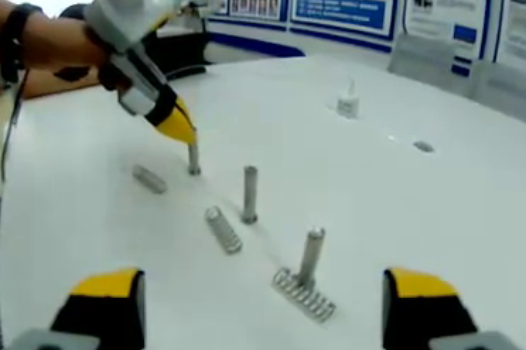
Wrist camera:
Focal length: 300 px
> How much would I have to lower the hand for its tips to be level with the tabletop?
8.4 cm.
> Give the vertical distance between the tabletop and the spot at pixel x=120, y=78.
12.8 cm.
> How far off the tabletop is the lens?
19.1 cm.
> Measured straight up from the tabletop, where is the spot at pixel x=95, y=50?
15.6 cm.
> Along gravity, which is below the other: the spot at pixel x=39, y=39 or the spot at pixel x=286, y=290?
The spot at pixel x=286, y=290.
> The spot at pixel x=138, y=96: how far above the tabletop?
11.0 cm.
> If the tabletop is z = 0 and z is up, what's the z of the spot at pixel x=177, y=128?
7.1 cm.
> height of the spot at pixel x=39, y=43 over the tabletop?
17.0 cm.
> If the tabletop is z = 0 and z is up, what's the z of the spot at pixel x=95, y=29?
17.6 cm.
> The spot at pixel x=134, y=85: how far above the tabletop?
12.1 cm.
